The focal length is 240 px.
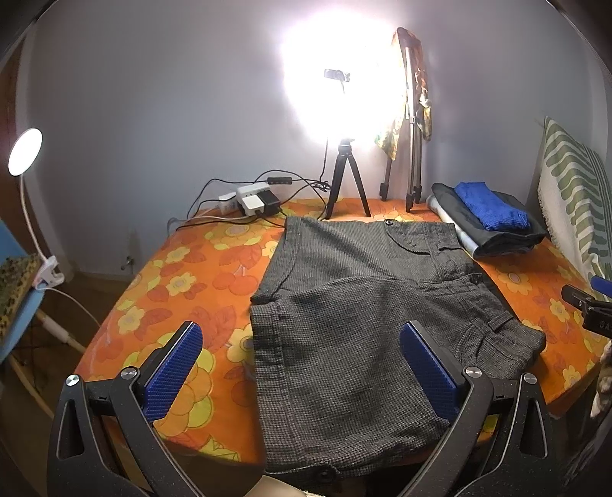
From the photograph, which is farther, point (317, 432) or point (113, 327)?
point (113, 327)

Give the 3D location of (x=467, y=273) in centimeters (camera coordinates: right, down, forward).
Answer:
(28.0, 3.3, 32.8)

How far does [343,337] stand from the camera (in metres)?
0.257

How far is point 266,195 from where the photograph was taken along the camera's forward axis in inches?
23.66

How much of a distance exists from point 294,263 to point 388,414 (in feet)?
0.953

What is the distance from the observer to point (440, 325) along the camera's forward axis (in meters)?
0.264

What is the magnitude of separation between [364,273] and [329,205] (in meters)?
0.259

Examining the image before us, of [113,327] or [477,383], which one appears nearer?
[477,383]

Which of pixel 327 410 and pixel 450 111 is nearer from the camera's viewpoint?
pixel 327 410

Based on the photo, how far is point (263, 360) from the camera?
22.4 centimetres

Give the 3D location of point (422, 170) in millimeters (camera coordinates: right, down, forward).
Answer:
(354, -247, 597)

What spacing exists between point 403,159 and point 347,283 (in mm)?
472

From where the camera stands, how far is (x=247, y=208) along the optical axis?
570 mm

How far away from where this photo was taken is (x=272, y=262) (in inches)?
16.64

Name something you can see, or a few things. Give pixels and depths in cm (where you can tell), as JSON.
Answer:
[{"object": "orange flowered table", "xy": [180, 283], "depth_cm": 39.9}, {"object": "clip lamp", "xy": [25, 153]}]

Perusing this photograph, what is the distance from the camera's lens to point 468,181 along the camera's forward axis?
589mm

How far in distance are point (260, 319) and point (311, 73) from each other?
57.8 centimetres

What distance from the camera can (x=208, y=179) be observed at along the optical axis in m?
0.657
